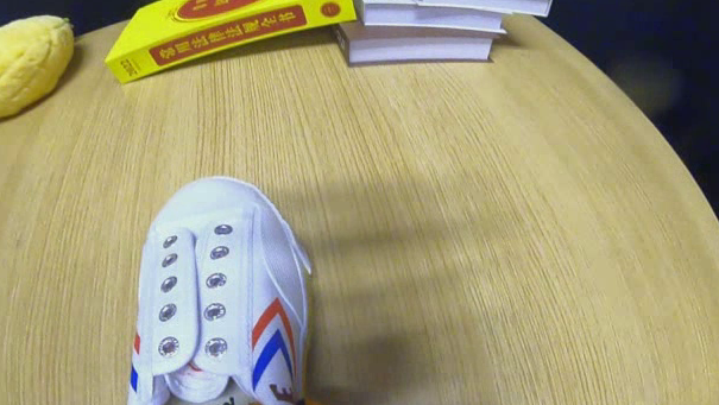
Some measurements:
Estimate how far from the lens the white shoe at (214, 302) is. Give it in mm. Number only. 141
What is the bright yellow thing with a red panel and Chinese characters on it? It is a thick book lying at the back of the table.
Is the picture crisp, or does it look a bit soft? It looks a bit soft, though the main objects are still easy to make out.
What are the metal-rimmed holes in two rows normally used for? Threading laces through
